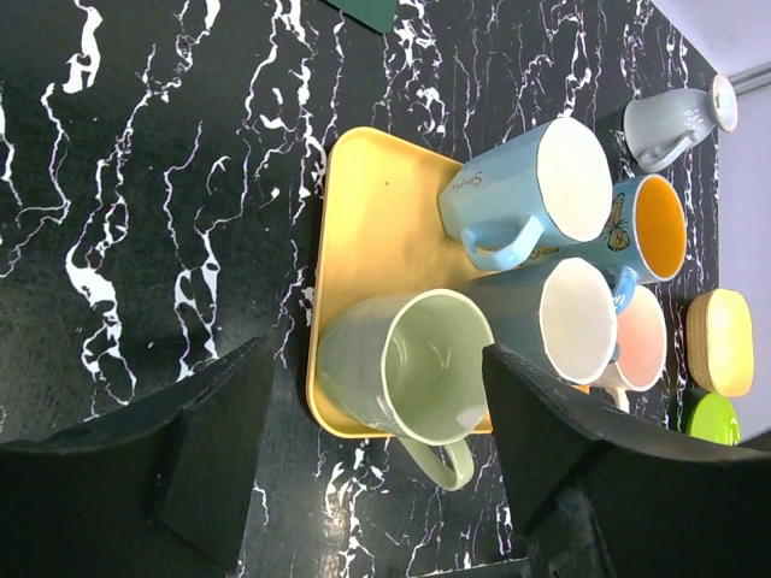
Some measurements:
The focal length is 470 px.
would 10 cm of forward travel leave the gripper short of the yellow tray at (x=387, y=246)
yep

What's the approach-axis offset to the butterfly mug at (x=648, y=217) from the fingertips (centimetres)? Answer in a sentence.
Along the gripper's pointing direction, the butterfly mug at (x=648, y=217) lies ahead of the fingertips by 22.6 cm.

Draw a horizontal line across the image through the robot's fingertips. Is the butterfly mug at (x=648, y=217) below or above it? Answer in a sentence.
The butterfly mug at (x=648, y=217) appears above the robot's fingertips in the image.

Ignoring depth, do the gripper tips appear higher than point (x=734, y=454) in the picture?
Yep.

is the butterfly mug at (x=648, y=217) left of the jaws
nope

